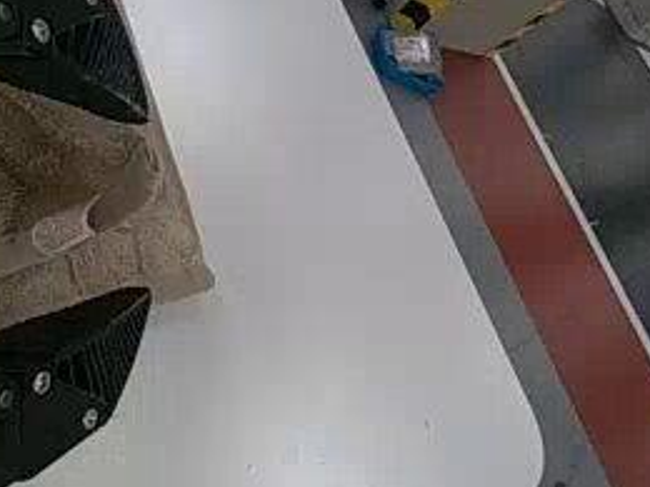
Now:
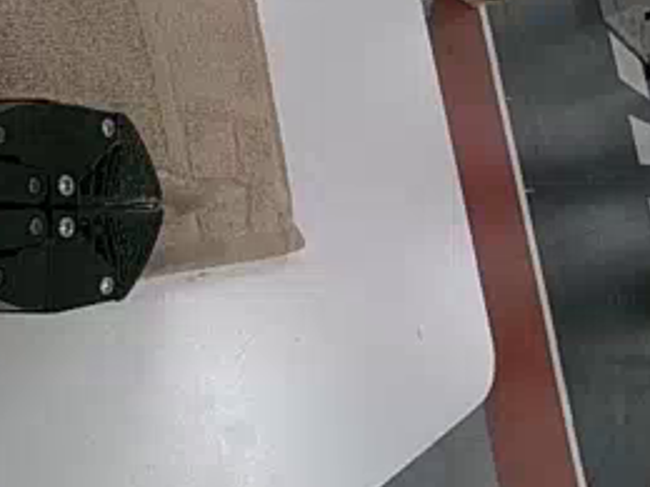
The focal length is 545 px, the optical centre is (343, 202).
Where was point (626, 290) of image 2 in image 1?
out of view
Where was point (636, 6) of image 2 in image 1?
out of view
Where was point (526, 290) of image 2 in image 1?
[620, 330]
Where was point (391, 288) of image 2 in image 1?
[382, 378]
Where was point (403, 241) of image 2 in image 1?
[390, 320]
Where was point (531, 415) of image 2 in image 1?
out of view
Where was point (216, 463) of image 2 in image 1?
out of view
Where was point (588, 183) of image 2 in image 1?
out of view
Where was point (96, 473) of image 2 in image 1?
out of view
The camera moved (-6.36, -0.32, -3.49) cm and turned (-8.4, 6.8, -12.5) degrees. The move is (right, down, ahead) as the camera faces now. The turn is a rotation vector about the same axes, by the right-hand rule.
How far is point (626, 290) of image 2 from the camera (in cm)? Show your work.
Match in image 1: out of view, so can't triangulate
Estimated depth: about 426.4 cm
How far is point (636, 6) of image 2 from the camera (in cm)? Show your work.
Match in image 1: out of view, so can't triangulate
Estimated depth: about 570.6 cm
